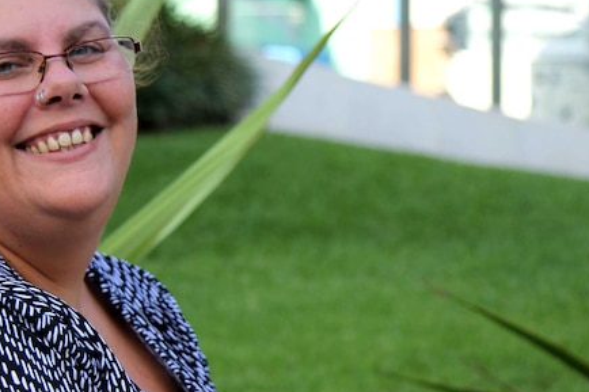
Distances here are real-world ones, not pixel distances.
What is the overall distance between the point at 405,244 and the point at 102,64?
21.1 ft

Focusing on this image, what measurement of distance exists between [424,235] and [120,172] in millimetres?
6703

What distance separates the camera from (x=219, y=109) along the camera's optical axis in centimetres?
1183

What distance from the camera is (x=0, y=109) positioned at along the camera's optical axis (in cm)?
172

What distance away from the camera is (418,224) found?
28.7ft

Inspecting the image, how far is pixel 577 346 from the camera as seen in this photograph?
5979mm

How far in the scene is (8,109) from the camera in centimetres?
172

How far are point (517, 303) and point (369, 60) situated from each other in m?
7.10

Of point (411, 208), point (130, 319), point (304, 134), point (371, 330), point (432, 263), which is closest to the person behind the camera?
point (130, 319)

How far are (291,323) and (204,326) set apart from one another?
1.34ft

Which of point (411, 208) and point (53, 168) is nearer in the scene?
point (53, 168)

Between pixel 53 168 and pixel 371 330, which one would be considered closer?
pixel 53 168

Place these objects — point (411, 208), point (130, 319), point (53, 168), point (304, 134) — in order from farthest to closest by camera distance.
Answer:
1. point (304, 134)
2. point (411, 208)
3. point (130, 319)
4. point (53, 168)

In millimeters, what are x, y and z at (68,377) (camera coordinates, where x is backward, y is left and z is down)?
(-1516, 251, 203)

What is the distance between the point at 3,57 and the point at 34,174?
0.15 metres

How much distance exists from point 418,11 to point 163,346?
39.1 ft

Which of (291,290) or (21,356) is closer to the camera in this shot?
(21,356)

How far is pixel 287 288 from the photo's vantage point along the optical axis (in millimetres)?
7006

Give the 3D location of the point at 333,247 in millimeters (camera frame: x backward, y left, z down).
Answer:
(-8032, -223, 300)

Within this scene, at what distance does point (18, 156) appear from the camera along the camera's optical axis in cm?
173

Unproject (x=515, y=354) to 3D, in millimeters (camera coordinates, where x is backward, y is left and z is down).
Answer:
(-5857, -922, 667)

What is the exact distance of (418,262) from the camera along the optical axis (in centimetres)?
772

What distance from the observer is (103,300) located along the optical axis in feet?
6.93
